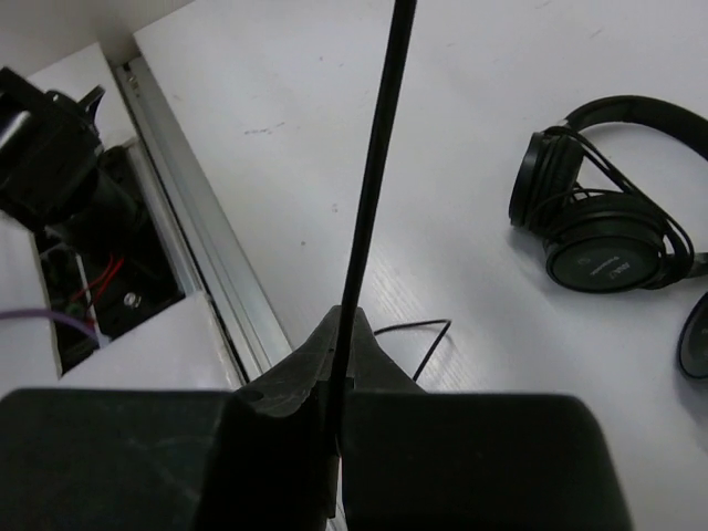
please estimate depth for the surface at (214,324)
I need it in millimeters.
326
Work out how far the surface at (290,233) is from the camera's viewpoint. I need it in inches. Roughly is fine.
14
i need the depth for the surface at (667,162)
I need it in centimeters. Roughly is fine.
33
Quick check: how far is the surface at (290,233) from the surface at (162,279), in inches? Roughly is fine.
4
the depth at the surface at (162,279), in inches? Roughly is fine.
14
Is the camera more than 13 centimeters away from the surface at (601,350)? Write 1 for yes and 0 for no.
1
